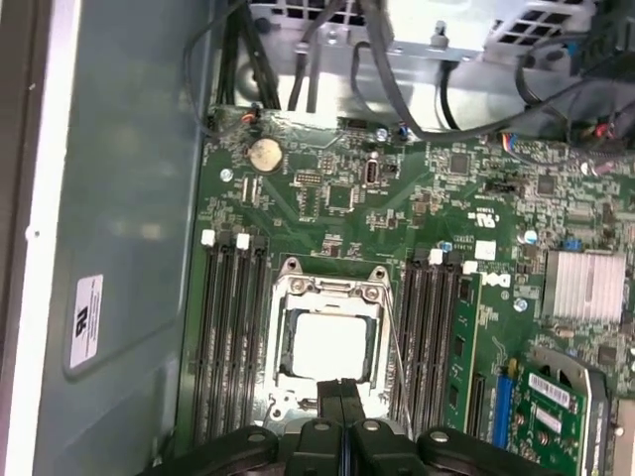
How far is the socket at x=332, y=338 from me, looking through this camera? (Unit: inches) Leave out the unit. 9.4
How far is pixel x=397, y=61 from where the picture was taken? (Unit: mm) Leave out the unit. 262
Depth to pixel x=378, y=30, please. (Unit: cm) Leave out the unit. 17.8
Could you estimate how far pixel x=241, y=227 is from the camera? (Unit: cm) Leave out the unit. 24.6
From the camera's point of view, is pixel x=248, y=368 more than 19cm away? yes
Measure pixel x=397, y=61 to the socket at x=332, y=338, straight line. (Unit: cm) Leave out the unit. 18.6
